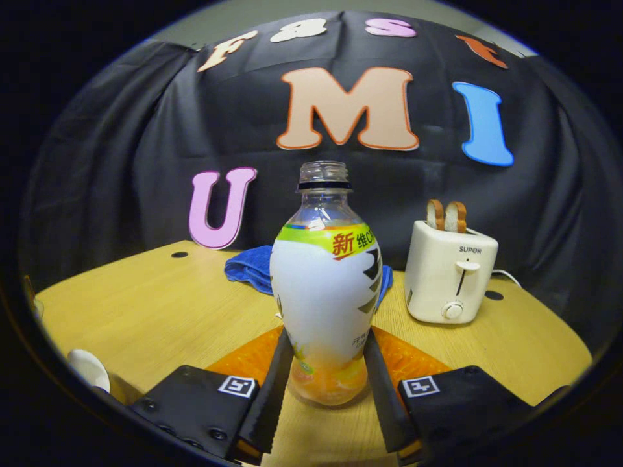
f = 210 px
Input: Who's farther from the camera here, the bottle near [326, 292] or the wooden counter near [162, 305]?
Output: the wooden counter
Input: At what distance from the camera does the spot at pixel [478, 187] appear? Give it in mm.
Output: roughly 415 mm
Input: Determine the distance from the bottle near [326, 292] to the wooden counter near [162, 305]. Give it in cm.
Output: roughly 41.5 cm
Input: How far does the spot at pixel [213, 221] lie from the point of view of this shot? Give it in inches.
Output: roughly 26.9 in
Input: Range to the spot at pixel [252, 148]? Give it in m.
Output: roughly 0.581 m
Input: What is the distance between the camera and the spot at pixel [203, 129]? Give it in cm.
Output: roughly 59.3 cm
